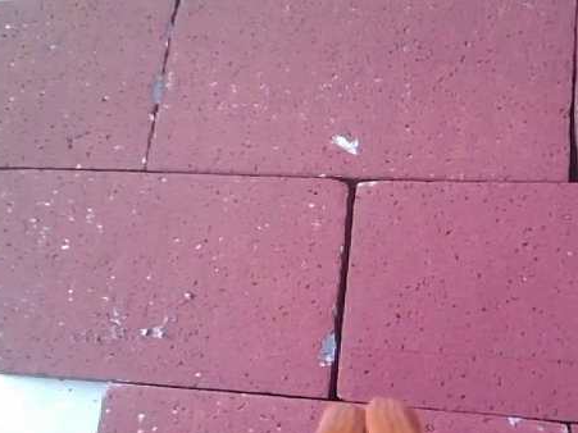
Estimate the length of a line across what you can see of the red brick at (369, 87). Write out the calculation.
Physical size ≈ 23.4 cm
Endpoints: (165, 85), (569, 90)
Size in the image = √((569 − 165)² + (90 − 85)²) = 404 px
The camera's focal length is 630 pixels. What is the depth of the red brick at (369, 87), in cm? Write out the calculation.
Distance from the camera = focal length × physical size ÷ size in the image = 630 × 23.4 ÷ 404 = 36.5 cm
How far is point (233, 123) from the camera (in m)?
0.369
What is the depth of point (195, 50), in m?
0.386
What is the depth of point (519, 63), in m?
0.345
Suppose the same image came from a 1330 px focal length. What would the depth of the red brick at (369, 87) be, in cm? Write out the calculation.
Distance from the camera = focal length × physical size ÷ size in the image = 1330 × 23.4 ÷ 404 = 77.0 cm
